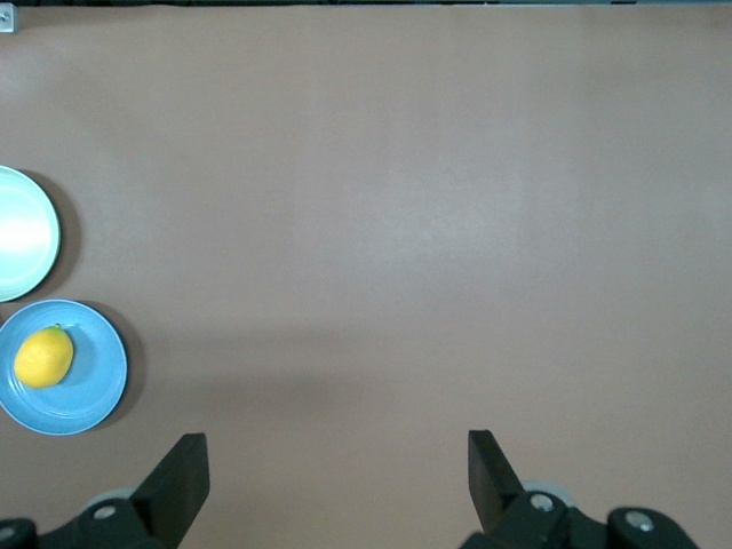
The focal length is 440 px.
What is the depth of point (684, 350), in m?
0.65
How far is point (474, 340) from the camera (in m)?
0.65
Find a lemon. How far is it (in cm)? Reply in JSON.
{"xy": [44, 356], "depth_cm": 60.3}
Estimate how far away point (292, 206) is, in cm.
64.9
